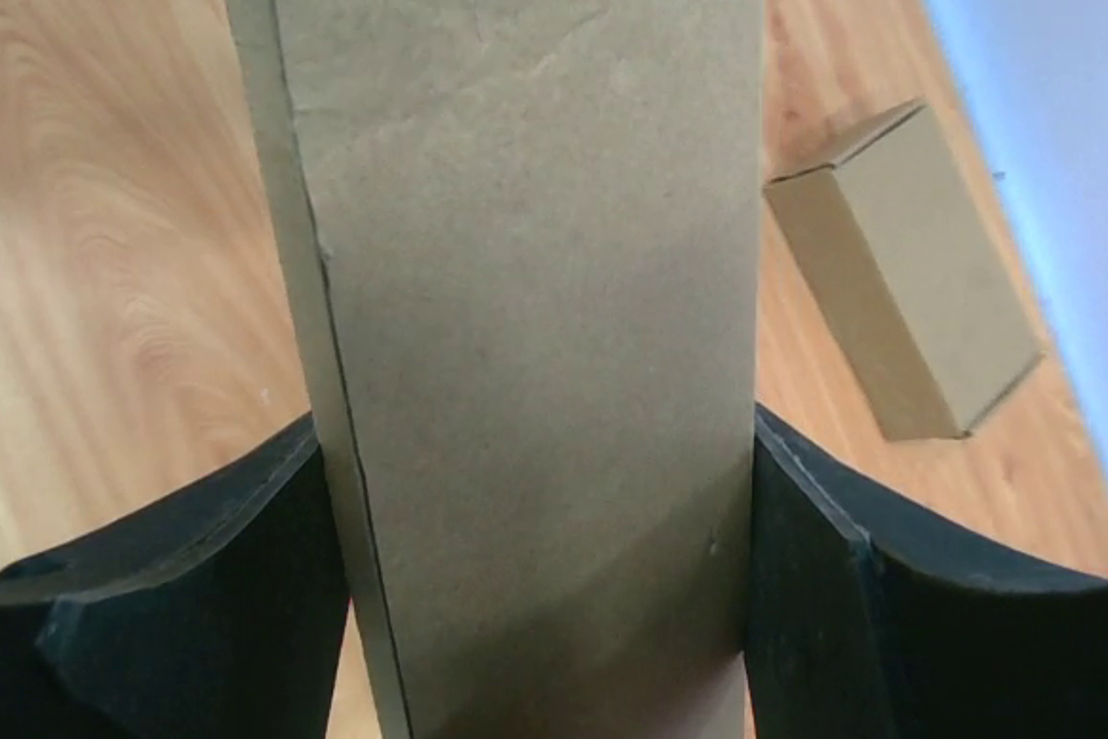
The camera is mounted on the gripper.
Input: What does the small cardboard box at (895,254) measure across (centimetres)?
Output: ~11.2 cm
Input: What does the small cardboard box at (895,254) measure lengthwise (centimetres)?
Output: ~18.4 cm
